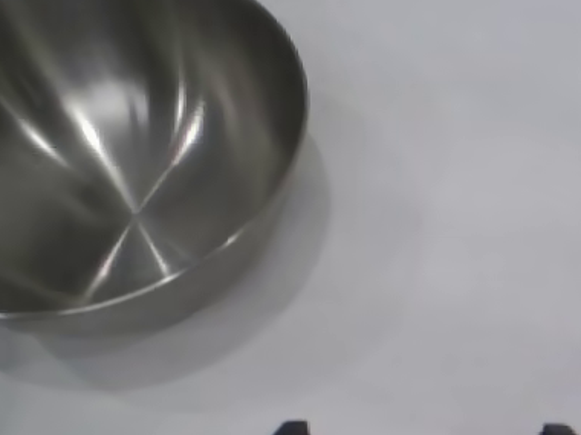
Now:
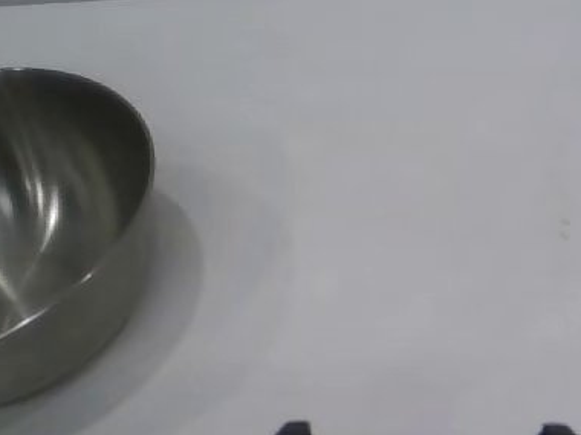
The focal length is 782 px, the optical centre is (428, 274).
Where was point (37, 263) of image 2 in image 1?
[166, 177]
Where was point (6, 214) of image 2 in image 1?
[141, 117]
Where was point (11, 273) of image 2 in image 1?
[136, 183]
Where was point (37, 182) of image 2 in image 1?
[181, 90]
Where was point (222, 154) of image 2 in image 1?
[369, 91]
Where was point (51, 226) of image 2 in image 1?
[188, 141]
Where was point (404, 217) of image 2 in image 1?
[548, 216]
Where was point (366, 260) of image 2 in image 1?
[497, 258]
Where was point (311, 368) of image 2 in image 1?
[418, 370]
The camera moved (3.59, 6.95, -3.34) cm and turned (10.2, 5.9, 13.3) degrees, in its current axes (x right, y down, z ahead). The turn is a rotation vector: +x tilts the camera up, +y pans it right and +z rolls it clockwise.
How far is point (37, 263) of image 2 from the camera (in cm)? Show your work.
Same point in image 1: (166, 177)
Lens distortion: small
With the camera's turn undone = (166, 177) rotated by (-10.2, -5.9, -13.3) degrees = (73, 390)
Disparity in y = 390 - 263 = 127 px
Pixels from centre = 390 - 274 = 116 px
Depth = (focal length * move down - pixels from centre * move ahead) / disparity = (782 * 6.95 - 116 * (-3.34)) / 127 = (5434.9 - (-387.44)) / 127 = 5822.34 / 127 = 45.8 cm
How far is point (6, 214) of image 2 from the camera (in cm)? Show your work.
Same point in image 1: (141, 117)
Lens distortion: small
With the camera's turn undone = (141, 117) rotated by (-10.2, -5.9, -13.3) degrees = (37, 335)
Disparity in y = 335 - 214 = 121 px
Pixels from centre = 335 - 274 = 61 px
Depth = (focal length * move down - pixels from centre * move ahead) / disparity = (782 * 6.95 - 61 * (-3.34)) / 121 = (5434.9 - (-203.74)) / 121 = 5638.64 / 121 = 46.6 cm
